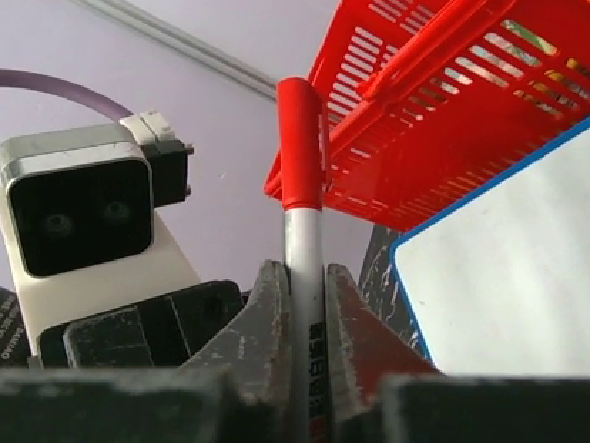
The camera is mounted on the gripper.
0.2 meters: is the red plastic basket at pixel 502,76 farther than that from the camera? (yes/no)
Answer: yes
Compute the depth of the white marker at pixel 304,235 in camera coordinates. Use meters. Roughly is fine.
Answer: 0.14 meters
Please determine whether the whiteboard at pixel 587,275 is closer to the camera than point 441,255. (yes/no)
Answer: yes
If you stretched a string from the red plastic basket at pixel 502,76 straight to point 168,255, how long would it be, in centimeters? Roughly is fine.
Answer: 26 centimeters
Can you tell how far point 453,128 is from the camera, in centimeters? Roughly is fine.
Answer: 43 centimeters
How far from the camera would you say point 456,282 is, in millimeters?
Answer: 419 millimeters
